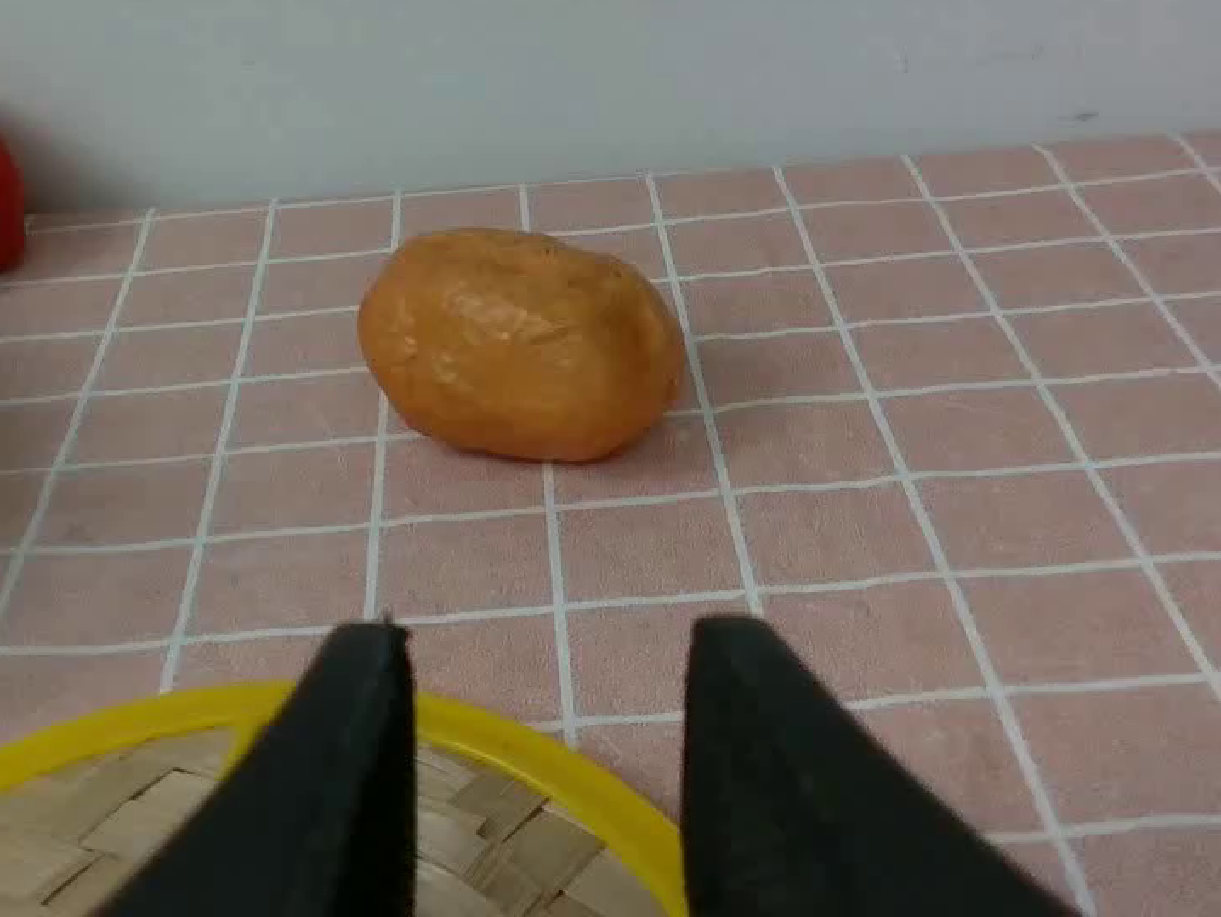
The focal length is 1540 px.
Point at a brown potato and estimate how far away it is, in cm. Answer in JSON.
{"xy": [522, 349], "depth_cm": 36.8}
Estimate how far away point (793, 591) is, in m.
0.357
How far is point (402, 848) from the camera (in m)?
0.105
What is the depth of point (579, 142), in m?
0.551
